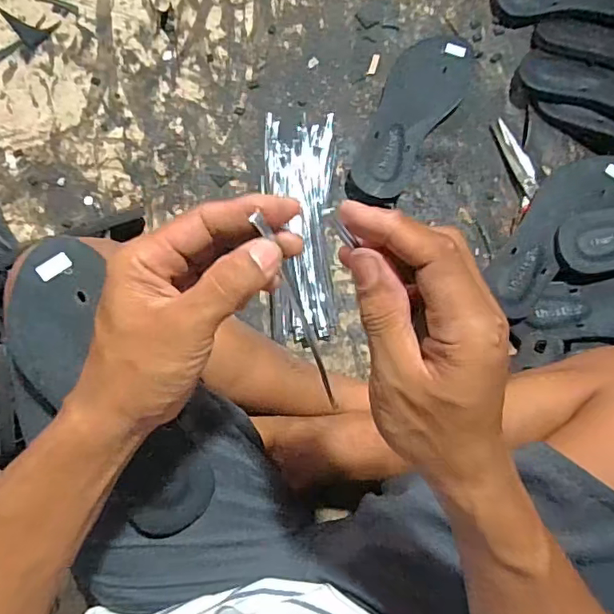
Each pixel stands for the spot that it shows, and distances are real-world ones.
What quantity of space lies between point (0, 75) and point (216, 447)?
0.588 m

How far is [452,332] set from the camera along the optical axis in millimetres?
229

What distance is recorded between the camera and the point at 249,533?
0.416m

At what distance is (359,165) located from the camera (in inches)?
25.39

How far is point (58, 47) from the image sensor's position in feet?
2.235

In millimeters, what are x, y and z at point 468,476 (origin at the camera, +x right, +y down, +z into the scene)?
(78, 82, 249)

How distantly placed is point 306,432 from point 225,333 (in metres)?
0.133

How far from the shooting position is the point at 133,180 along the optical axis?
65.2cm

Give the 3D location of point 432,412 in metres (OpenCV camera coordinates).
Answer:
(0.058, 0.049, 0.239)

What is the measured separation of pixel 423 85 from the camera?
661mm

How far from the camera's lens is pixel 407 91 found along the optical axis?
0.660 metres

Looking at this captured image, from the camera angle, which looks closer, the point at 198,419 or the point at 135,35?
the point at 198,419

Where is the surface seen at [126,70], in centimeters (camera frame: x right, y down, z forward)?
(-23.7, -30.9, 67.7)

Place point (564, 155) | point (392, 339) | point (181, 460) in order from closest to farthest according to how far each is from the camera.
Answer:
point (392, 339), point (181, 460), point (564, 155)

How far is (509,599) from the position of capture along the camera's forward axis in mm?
274

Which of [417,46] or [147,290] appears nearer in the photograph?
[147,290]

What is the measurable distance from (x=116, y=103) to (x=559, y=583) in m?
0.688

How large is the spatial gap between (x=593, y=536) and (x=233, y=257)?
1.125 ft

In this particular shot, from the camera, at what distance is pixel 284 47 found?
681mm

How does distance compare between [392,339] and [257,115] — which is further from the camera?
[257,115]

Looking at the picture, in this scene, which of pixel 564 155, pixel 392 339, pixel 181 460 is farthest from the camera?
pixel 564 155

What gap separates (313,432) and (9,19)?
0.669 meters

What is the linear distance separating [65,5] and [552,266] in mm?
706
